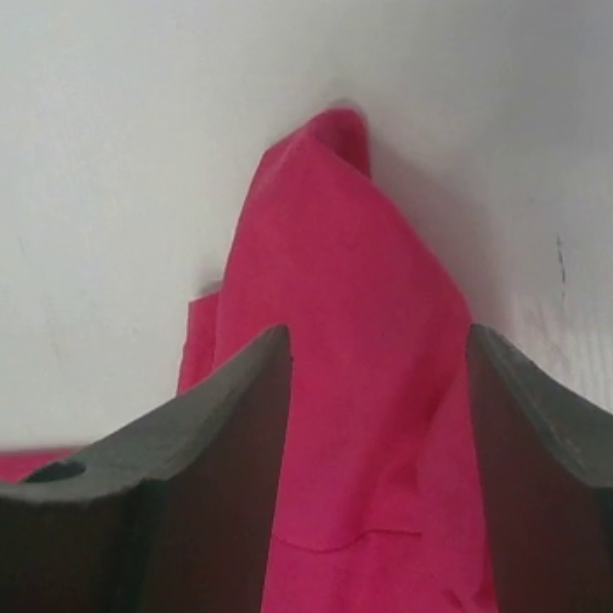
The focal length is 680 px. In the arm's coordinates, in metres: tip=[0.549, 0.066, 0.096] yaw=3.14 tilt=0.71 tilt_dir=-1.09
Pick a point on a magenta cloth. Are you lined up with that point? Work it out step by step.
Magenta cloth: pixel (378, 582)
Spot straight below the gripper: (469, 256)
Error right in the picture ≈ -0.033 m
Error up in the picture ≈ -0.135 m
Picture right, in the arm's axes = (cos(yaw), sin(yaw)) = (cos(3.14), sin(3.14)) = (-1.000, 0.002)
Picture up, in the arm's axes = (-sin(yaw), cos(yaw)) = (-0.002, -1.000)
Move = error right × picture right + error up × picture up = -0.033 × (-1.000, 0.002) + (-0.135) × (-0.002, -1.000) = (0.033, 0.135) m
Goal = tip + move = (0.549, 0.066) + (0.033, 0.135) = (0.582, 0.201) m
Distance to move = √(0.033² + 0.135²) = 0.139 m
Lined up (within 0.02 m)? 0.139 ≥ 0.02, so no
